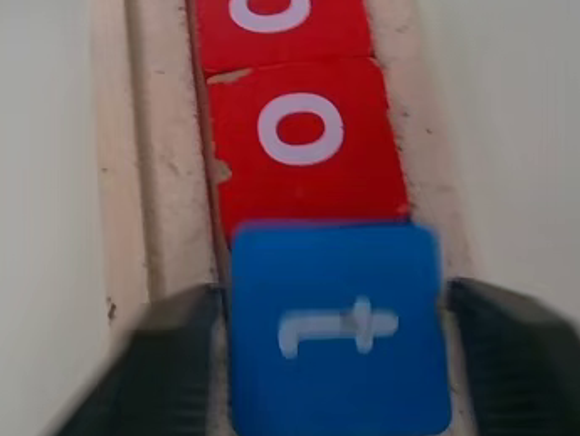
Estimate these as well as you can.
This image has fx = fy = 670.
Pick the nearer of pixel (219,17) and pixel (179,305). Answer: pixel (179,305)
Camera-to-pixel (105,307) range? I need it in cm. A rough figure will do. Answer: about 12 cm
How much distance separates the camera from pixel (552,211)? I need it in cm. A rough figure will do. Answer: about 12 cm
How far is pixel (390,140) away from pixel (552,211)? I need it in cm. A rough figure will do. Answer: about 4 cm
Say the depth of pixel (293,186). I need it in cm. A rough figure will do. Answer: about 10 cm
